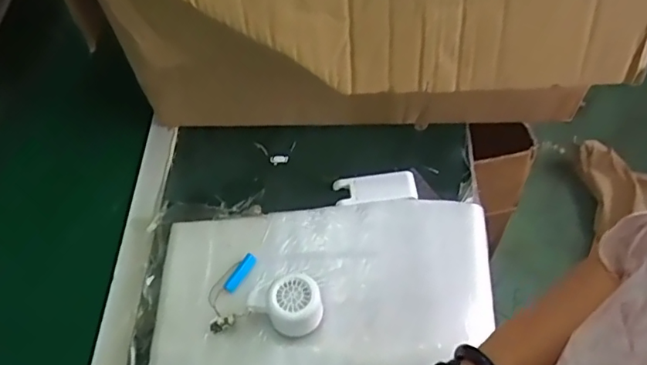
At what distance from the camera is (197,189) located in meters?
0.716

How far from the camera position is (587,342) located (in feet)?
0.931

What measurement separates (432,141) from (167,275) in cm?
37.6

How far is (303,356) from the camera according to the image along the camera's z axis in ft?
1.930

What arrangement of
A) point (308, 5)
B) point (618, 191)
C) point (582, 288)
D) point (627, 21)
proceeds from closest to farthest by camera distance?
1. point (582, 288)
2. point (308, 5)
3. point (627, 21)
4. point (618, 191)

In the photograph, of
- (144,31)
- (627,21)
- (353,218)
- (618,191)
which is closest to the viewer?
(144,31)

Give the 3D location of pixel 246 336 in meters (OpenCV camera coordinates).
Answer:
(-0.085, 0.170, 0.604)

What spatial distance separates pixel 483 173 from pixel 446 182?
32.1cm

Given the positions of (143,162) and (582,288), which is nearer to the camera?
(582,288)

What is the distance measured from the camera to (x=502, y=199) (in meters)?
1.051

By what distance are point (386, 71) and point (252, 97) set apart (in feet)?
0.659

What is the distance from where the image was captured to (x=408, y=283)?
64.3 cm

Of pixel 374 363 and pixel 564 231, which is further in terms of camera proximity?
pixel 564 231

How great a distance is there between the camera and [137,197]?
70.5 centimetres

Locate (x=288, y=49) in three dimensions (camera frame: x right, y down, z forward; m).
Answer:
(-0.035, -0.131, 0.538)

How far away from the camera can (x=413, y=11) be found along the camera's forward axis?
1.660ft

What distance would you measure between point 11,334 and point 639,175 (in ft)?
4.718

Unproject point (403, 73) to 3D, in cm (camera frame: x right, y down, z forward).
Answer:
(8.1, -11.1, 55.6)

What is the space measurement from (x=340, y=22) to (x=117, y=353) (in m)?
0.431

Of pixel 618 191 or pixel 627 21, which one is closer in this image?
pixel 627 21

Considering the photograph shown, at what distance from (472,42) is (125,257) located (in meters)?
0.470

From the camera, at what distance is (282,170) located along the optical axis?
2.377ft

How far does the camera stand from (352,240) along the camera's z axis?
664mm
